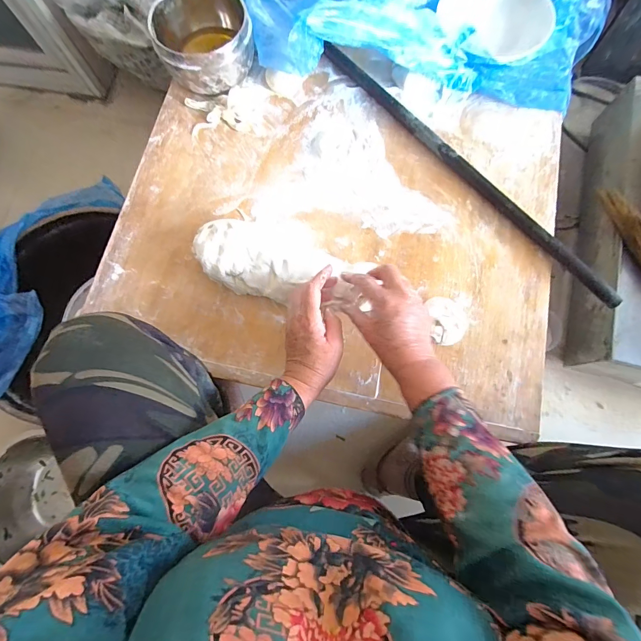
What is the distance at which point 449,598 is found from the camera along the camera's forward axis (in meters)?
0.256

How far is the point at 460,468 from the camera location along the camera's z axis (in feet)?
1.054

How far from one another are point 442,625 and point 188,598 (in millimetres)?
168

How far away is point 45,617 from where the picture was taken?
19.3 centimetres

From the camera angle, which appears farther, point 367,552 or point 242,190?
point 242,190

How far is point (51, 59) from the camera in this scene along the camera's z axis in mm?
913

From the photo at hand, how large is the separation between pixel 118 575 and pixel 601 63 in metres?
1.463

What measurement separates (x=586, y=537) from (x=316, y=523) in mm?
264

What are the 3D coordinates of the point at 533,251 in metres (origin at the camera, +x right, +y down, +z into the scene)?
(0.325, -0.105, 0.528)

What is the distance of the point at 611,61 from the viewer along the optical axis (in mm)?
951

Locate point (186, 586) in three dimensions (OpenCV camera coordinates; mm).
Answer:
(-91, 180, 235)

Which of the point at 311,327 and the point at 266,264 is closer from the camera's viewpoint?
the point at 311,327

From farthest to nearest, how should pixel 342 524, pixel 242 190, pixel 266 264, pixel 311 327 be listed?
pixel 242 190 > pixel 266 264 > pixel 311 327 > pixel 342 524

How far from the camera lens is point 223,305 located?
20.43 inches

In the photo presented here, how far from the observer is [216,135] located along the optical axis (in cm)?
60.2

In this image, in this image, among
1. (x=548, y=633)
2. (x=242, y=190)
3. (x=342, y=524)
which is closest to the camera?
(x=548, y=633)

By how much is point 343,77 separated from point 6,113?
99.8 centimetres

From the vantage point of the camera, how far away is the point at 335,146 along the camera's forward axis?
0.586 metres

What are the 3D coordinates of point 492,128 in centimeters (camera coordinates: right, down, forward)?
(29.3, -32.8, 58.9)

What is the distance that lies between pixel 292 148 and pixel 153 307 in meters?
0.348

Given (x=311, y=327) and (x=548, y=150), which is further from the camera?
(x=548, y=150)

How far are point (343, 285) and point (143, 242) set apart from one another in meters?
0.336

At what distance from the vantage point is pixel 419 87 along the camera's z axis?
24.24 inches
